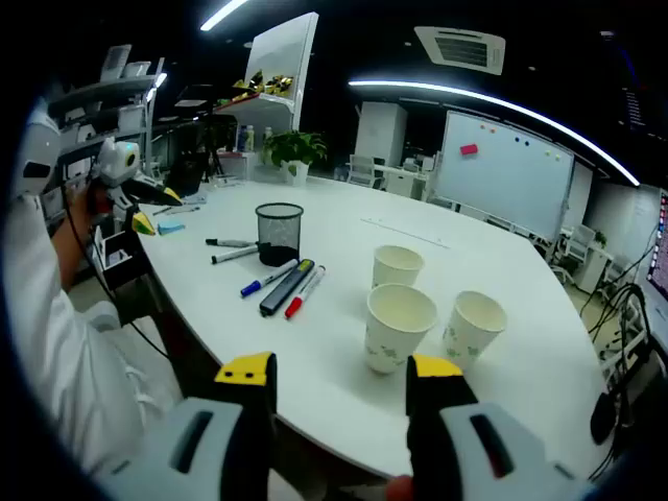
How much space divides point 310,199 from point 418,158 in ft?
18.349

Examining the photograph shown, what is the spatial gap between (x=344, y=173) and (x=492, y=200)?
178.92 inches

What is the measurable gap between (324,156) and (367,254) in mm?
920

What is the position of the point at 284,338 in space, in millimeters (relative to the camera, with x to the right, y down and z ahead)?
(-72, 107, 246)

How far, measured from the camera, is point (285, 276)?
36.7 centimetres

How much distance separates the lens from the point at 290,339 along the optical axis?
0.247 meters

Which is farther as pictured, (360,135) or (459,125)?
(360,135)

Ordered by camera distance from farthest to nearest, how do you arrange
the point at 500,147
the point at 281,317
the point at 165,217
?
the point at 500,147 → the point at 165,217 → the point at 281,317

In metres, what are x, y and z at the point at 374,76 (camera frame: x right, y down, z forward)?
(0.602, -3.402, 3.270)

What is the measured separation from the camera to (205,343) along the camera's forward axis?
0.688 ft

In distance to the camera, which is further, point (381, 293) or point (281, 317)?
point (281, 317)

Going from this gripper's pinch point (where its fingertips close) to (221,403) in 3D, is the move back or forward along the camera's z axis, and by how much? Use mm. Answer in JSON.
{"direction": "back", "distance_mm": 75}

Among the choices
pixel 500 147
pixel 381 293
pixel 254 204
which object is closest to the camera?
pixel 381 293

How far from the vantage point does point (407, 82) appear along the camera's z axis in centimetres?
306.9

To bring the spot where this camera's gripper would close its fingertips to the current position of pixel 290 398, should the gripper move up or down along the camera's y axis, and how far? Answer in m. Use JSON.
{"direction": "down", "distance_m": 0.089}

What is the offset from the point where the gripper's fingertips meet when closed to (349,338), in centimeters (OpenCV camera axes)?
(-0.4, 5.5, 13.4)

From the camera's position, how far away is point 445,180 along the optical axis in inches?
48.91

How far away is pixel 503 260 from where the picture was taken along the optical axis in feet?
1.854

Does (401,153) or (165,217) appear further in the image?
(401,153)

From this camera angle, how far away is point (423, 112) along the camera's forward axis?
4.916 m

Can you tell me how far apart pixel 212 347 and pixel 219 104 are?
5.676 feet

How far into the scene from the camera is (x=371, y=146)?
5525mm

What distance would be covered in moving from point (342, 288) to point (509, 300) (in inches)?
14.32

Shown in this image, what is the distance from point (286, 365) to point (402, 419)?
135mm

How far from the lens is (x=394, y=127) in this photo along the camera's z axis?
5.034 m

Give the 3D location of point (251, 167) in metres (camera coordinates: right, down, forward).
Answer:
(-0.540, -0.488, 1.142)

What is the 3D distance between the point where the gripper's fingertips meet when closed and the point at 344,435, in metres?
0.113
